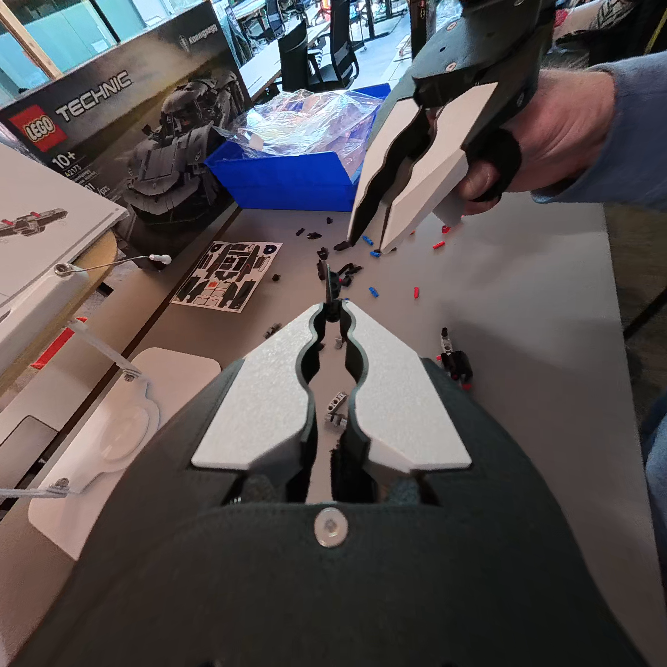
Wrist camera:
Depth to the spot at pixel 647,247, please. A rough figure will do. 134cm
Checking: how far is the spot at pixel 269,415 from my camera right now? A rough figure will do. 7cm
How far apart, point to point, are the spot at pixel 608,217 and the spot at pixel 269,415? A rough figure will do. 215cm
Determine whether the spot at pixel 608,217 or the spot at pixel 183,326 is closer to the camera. the spot at pixel 183,326
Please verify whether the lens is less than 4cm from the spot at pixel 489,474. no
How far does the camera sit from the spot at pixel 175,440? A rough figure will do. 7cm
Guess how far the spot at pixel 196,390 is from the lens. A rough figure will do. 35cm
